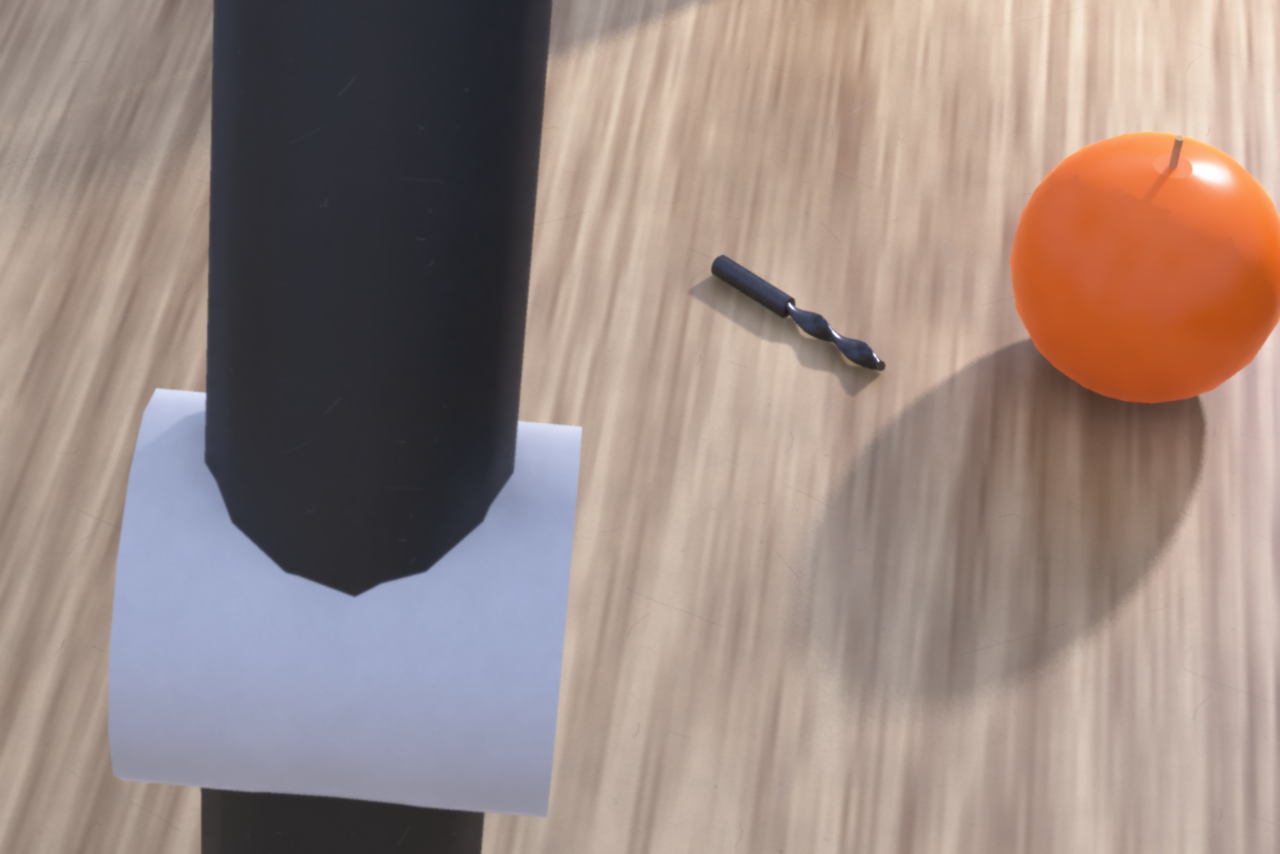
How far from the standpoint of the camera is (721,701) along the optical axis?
89.5 cm

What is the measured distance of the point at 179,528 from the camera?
2.071 feet

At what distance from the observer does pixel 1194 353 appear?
96.3 centimetres

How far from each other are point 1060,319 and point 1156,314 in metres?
0.030

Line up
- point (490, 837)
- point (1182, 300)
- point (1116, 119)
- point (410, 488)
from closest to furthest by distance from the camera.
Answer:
point (410, 488) < point (490, 837) < point (1182, 300) < point (1116, 119)

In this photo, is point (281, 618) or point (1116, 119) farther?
point (1116, 119)

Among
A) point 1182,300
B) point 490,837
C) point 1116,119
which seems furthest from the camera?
point 1116,119

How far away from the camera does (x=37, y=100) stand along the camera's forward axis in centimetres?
107.2

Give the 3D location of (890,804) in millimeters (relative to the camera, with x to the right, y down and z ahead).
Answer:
(66, 99, 872)

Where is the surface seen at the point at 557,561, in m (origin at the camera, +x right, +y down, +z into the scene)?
(-0.016, 0.026, 0.633)

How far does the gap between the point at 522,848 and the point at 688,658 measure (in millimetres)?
84

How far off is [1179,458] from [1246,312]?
5.1cm

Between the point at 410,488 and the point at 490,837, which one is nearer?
the point at 410,488

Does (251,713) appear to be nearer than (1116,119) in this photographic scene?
Yes

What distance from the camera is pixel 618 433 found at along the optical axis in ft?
3.194

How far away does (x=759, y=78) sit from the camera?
3.656 feet

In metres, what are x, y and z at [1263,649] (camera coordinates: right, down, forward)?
(0.174, 0.062, 0.928)

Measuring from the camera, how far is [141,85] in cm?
108.2

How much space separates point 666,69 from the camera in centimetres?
111.4

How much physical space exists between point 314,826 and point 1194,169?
40.6cm

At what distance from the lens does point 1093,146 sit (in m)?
0.985

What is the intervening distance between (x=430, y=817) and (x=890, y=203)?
439mm

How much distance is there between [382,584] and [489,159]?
0.090 m
